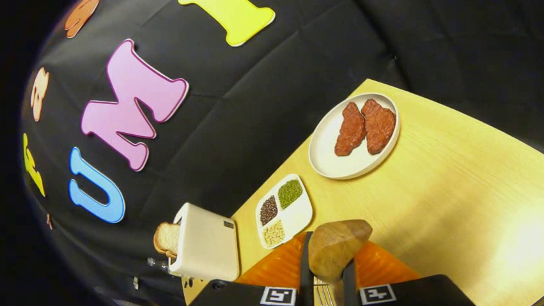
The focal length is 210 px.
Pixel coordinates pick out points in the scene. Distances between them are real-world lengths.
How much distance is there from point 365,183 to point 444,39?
635 mm

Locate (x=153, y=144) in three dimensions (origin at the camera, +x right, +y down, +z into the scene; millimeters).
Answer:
(-371, -24, 549)

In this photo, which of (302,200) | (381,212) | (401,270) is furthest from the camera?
(302,200)

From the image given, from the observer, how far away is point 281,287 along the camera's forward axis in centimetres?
7.6

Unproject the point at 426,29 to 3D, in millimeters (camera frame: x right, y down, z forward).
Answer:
(478, -477, 410)

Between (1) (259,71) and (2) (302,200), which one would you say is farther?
(1) (259,71)

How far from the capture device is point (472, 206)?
147mm

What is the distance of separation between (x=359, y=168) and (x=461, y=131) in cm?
18.7

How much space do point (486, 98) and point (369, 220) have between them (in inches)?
29.75

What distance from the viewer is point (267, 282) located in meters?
0.081

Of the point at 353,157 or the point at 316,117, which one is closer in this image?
the point at 353,157

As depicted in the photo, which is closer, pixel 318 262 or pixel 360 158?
pixel 318 262

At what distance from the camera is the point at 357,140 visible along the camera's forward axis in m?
0.353

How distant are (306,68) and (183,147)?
46.1 centimetres

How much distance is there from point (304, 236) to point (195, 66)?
0.555 meters

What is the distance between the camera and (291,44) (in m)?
0.536

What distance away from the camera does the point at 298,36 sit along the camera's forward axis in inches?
20.82

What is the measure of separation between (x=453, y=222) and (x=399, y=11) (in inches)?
28.41

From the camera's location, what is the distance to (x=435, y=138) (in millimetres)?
240

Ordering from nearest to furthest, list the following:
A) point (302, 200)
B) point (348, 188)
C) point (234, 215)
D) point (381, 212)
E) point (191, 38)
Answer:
point (381, 212)
point (348, 188)
point (302, 200)
point (191, 38)
point (234, 215)

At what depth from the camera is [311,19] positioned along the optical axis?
0.510 m

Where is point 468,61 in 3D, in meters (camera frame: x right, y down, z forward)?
(0.642, -0.360, 0.379)

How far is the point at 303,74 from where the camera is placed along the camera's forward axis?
23.00 inches
